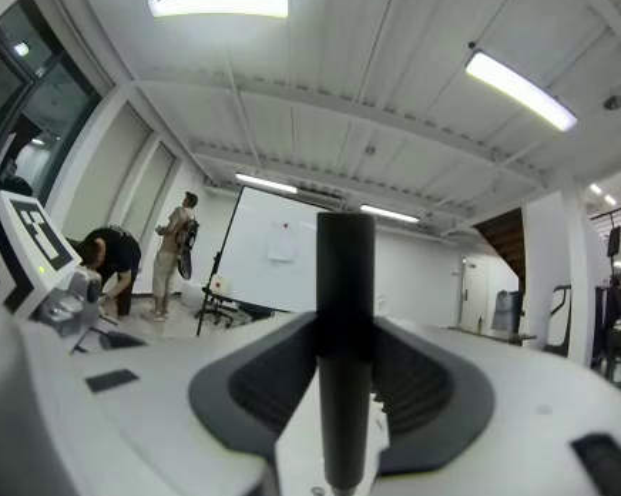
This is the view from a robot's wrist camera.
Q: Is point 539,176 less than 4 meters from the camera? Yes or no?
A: yes
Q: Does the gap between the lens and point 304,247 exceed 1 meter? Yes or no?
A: yes
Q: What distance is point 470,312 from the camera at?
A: About 4.56 meters.
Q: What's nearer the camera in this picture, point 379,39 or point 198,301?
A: Point 379,39, it seems.
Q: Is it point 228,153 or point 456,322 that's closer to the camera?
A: Going with point 228,153.
